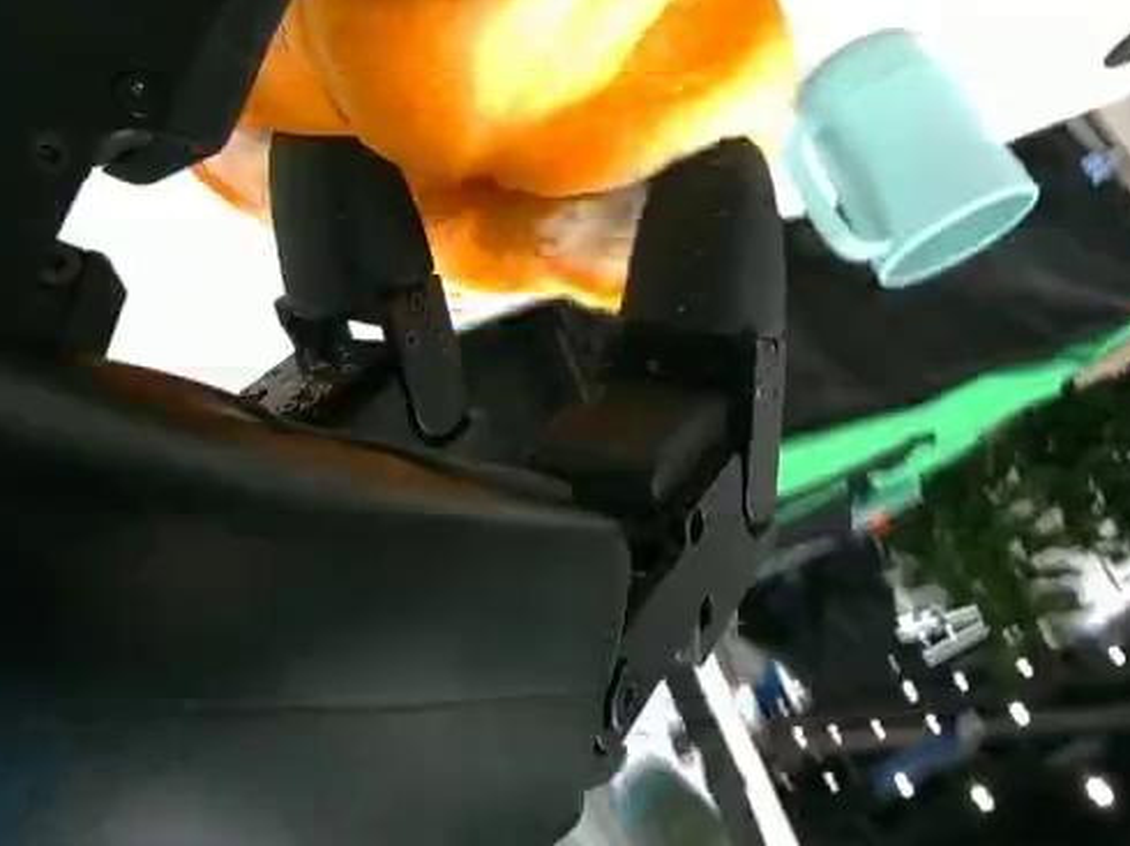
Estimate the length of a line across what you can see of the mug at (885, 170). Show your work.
Actual size ~ 9.5 cm
Endpoints: (812, 227), (973, 102)
Size in the image = sqrt((973 - 812)**2 + (227 - 102)**2) = 204 px
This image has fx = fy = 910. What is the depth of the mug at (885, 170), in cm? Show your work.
Depth = focal length * actual size / size in the image = 910 * 9.5 / 204 = 42.4 cm
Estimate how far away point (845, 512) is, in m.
1.27
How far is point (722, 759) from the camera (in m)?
0.69
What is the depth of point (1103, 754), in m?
3.82
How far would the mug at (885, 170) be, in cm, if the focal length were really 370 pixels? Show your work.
Depth = focal length * actual size / size in the image = 370 * 9.5 / 204 = 17.2 cm
